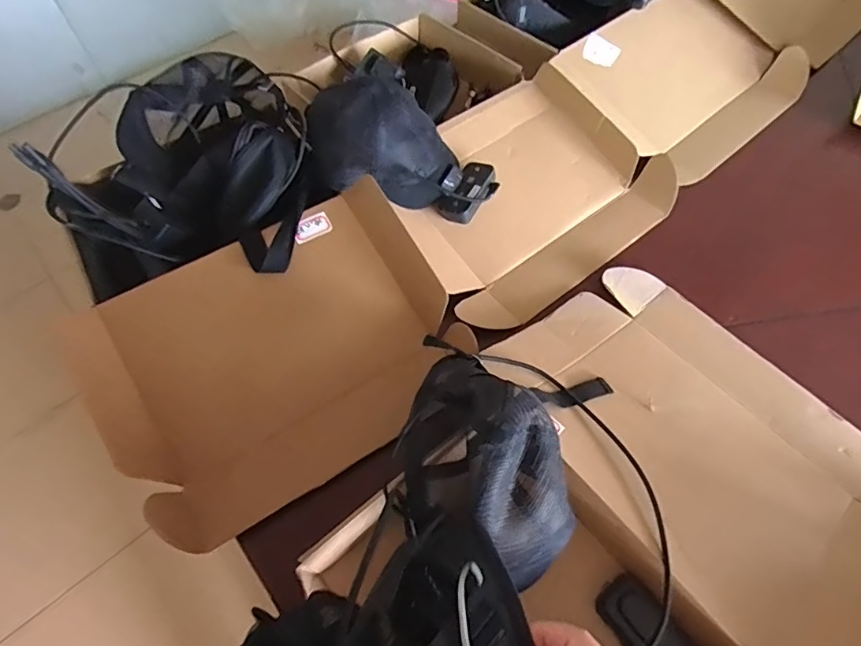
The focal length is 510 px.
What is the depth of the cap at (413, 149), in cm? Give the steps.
Opposite edges: (322, 89), (466, 223)
Physical span ~ 28.2 cm
Span in pixels = sqrt((466 - 322)**2 + (223 - 89)**2) = 197 px
Depth = focal length * physical span / span in pixels = 510 * 28.2 / 197 = 73.0 cm
